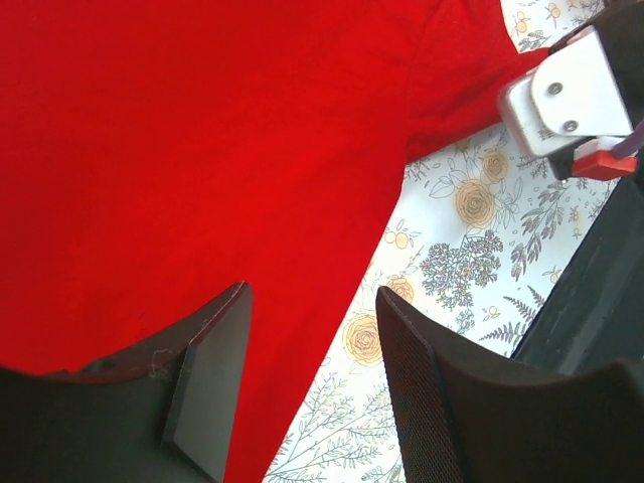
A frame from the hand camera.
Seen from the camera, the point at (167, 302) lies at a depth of 255 mm.
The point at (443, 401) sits 69 mm from the camera.
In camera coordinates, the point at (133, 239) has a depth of 252 mm.
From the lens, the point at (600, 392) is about 36 mm away.
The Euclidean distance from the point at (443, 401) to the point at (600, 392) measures 36 mm.
